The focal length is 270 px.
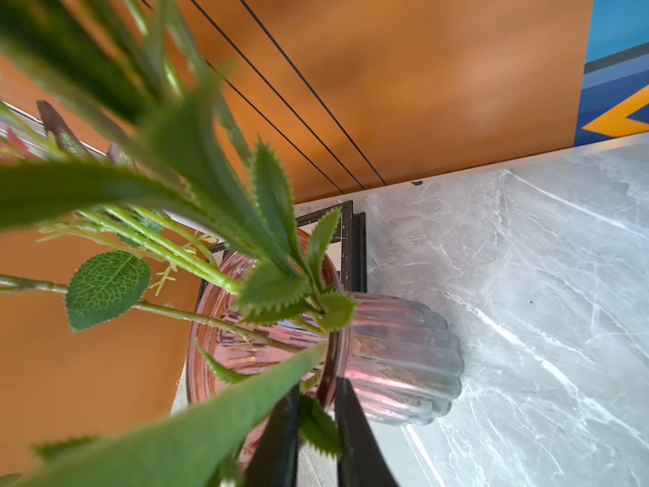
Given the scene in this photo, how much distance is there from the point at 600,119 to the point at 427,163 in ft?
0.498

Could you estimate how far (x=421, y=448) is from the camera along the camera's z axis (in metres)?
0.256

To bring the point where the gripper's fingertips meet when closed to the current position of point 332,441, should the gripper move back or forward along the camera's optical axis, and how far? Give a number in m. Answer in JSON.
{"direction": "back", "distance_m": 0.020}

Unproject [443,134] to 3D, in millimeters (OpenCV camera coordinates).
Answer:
(128, -110, 295)

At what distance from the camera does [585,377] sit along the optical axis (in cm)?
21.2

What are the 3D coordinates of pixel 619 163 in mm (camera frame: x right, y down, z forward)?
(254, -65, 241)

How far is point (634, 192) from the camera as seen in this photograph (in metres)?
0.230

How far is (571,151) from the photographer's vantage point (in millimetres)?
264

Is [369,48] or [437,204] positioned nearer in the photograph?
[369,48]

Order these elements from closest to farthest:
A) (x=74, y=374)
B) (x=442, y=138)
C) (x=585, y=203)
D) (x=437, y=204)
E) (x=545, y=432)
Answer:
(x=545, y=432), (x=585, y=203), (x=442, y=138), (x=437, y=204), (x=74, y=374)

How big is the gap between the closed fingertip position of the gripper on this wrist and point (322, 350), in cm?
1.3

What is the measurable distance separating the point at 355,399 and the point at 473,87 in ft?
0.872

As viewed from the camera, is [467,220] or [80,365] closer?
[467,220]

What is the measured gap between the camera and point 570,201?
252mm

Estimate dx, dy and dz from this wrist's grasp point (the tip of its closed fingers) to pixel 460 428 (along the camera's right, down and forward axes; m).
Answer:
(0.121, 0.102, 0.148)

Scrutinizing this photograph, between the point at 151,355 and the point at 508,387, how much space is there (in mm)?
557

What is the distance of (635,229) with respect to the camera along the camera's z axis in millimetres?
222

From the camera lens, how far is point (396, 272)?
0.326 meters

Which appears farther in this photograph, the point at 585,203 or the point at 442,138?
the point at 442,138

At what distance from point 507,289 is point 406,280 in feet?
0.313

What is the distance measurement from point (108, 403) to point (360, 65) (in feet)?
1.966

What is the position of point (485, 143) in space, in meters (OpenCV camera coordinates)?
(0.173, -0.101, 0.297)

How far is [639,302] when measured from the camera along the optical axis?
209 millimetres

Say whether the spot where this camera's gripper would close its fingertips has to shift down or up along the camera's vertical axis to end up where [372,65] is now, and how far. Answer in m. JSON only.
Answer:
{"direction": "up", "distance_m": 0.195}

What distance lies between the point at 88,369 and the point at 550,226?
65.1cm

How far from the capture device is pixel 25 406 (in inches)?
14.98

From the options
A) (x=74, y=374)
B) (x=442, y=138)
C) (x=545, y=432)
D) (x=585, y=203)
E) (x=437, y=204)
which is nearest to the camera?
(x=545, y=432)
